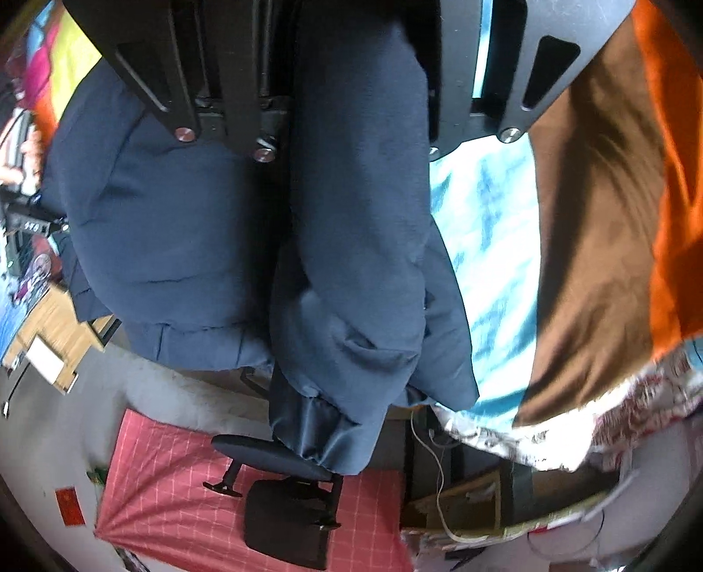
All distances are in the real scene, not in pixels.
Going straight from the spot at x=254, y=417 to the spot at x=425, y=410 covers 125.0 centimetres.
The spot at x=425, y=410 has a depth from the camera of 60.4 centimetres.
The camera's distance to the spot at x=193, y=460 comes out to 109.4 centimetres.
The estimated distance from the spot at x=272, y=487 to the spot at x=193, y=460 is 54.9 centimetres.
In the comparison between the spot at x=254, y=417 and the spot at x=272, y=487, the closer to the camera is the spot at x=272, y=487.
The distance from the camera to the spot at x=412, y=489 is 102.9 centimetres.
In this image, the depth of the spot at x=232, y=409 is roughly 144.3 centimetres.
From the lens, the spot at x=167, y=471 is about 99.4 centimetres away.
